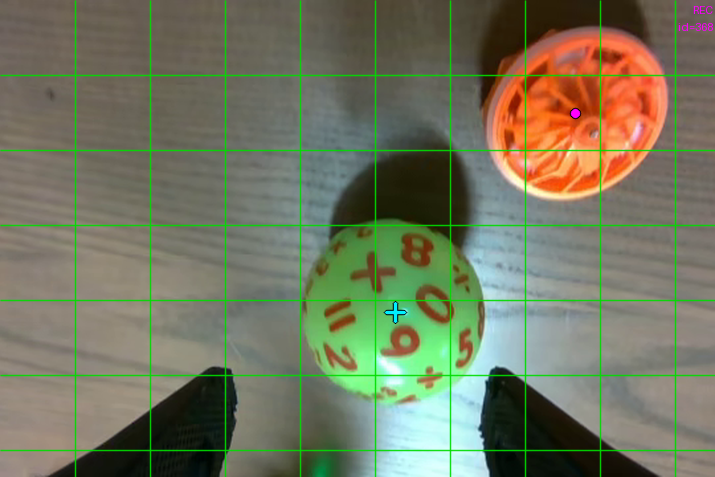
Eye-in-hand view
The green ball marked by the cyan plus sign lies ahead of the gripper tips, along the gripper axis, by 3.4 cm.
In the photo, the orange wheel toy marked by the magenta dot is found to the right of the gripper.
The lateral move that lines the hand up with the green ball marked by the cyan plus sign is 1.4 cm to the right.
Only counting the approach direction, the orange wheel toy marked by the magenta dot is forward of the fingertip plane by 5.9 cm.
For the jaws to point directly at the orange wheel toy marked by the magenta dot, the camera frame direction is up.
